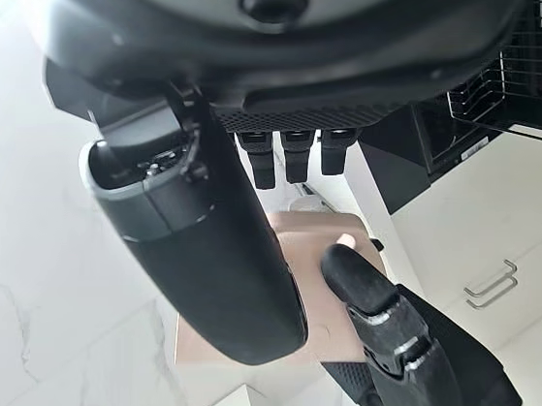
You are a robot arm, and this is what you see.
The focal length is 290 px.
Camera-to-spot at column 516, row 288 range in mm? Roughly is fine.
763 mm.
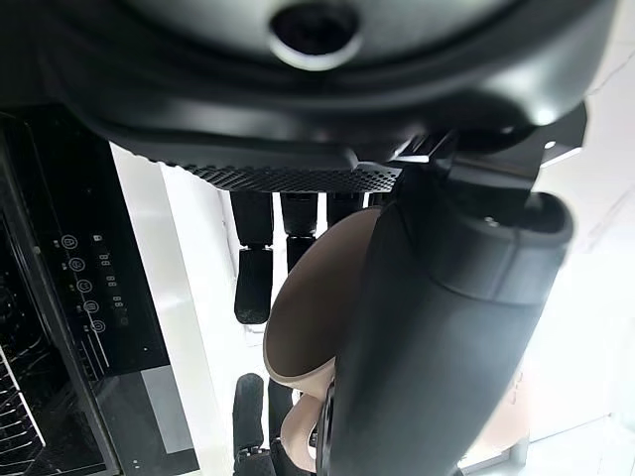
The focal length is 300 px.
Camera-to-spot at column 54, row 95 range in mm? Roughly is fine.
278 mm.
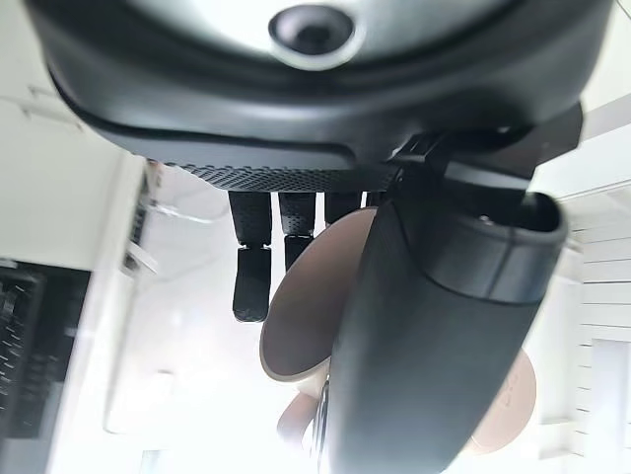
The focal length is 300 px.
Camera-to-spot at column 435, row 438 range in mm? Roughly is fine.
77 mm.
